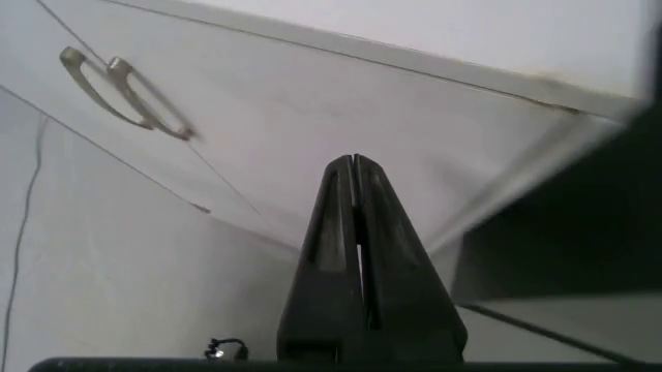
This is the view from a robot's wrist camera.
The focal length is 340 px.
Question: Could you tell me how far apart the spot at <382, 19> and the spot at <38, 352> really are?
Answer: Around 131.8 centimeters, point to point.

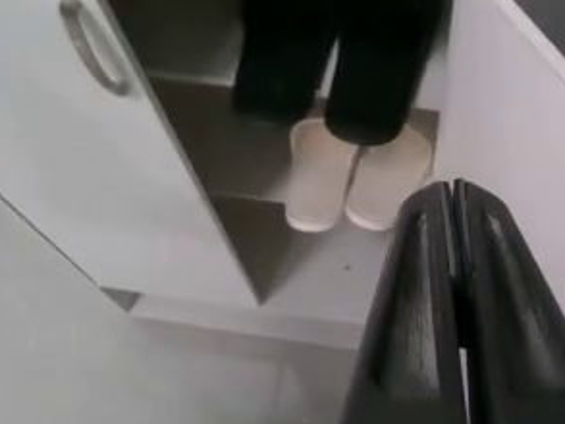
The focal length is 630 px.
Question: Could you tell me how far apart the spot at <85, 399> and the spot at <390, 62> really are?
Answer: Around 90.2 centimeters, point to point.

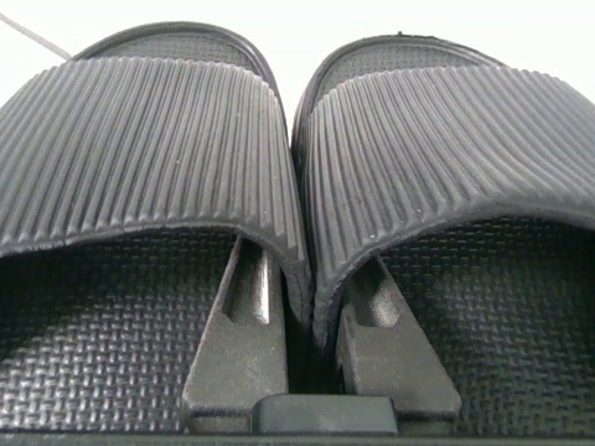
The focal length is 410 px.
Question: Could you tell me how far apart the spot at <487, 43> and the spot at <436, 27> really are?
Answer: Around 4.3 centimeters, point to point.

